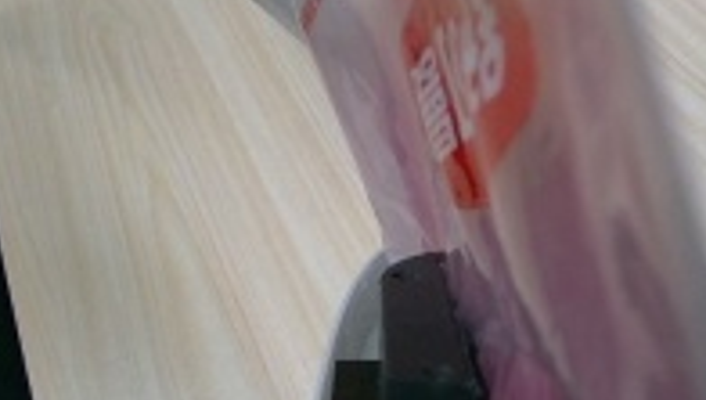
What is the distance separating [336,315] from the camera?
10.52 inches

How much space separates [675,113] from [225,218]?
0.174 metres

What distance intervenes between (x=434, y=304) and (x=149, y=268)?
8.15 inches

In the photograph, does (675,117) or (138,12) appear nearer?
(675,117)

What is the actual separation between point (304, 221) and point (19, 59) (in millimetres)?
187

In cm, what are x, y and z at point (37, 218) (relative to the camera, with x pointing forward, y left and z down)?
(32.6, 12.9, 0.8)

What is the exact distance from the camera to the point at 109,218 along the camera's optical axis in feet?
1.043

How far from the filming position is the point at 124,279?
0.298 meters

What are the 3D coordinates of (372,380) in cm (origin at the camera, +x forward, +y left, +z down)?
(10.5, -0.3, 2.5)

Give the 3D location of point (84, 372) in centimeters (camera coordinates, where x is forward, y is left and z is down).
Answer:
(27.7, 9.5, 6.1)

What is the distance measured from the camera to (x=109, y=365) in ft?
0.906

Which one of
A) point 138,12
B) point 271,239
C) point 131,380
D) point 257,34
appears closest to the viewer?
point 131,380

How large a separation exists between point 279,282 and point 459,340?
7.54 inches

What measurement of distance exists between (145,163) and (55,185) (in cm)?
4.0

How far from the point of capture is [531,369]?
87 mm

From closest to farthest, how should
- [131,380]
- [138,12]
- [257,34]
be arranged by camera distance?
[131,380], [257,34], [138,12]

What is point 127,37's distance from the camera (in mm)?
384

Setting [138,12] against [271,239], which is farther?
[138,12]

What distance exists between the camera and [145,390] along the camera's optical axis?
0.267 m

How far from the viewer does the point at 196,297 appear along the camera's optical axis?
286 millimetres

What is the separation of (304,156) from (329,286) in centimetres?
6.2

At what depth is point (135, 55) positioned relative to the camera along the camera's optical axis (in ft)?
1.232
